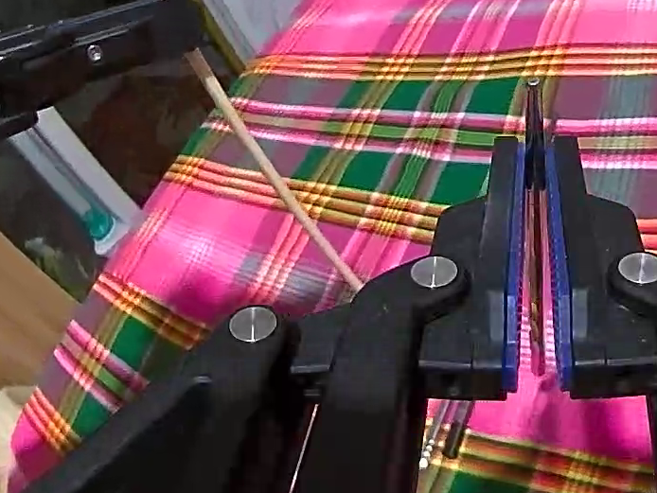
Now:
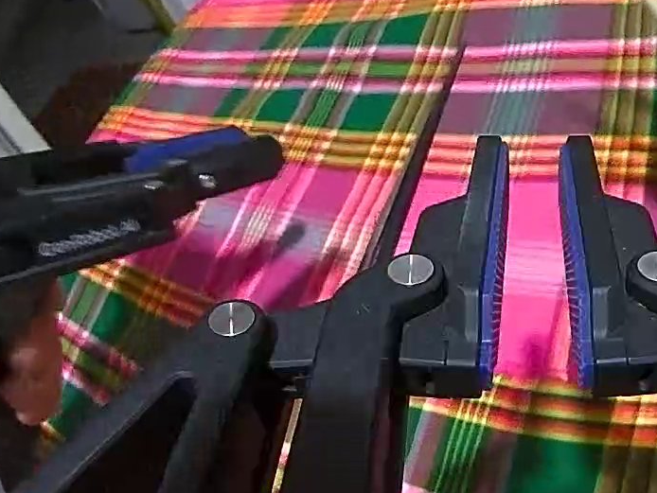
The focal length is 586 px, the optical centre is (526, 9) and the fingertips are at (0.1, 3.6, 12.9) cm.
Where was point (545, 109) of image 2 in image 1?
[642, 189]
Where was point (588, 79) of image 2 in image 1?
out of view
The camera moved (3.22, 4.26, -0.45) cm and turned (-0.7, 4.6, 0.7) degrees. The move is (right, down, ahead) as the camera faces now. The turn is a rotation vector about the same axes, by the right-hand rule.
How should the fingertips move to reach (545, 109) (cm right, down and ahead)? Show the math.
Same point in image 1: (642, 189)
Lens distortion: too large to triangulate
Depth by eye ≈ 33.5 cm
Right of the camera = (x − centre x) × depth / focal length = (545 − 526) × 33.5 / 586 = 1.1 cm
Down from the camera = (y − centre y) × depth / focal length = (109 − 9) × 33.5 / 586 = 5.7 cm
Offset = (right, down, depth) − fingertips = (1.1, 5.7, 33.5) − (0.1, 3.6, 12.9) = (1.0, 2.1, 20.6) cm
If I closed now, would that point be between the fingertips? no
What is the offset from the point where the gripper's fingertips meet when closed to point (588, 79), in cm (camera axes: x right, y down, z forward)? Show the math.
Same point in image 1: out of view, so can't triangulate
Depth by eye ≈ 34.5 cm
Right of the camera = (x − centre x) × depth / focal length = (588 − 526) × 34.5 / 586 = 3.7 cm
Down from the camera = (y − centre y) × depth / focal length = (79 − 9) × 34.5 / 586 = 4.1 cm
Offset = (right, down, depth) − fingertips = (3.7, 4.1, 34.5) − (0.1, 3.6, 12.9) = (3.6, 0.5, 21.6) cm
If I closed now, would that point be between the fingertips? no
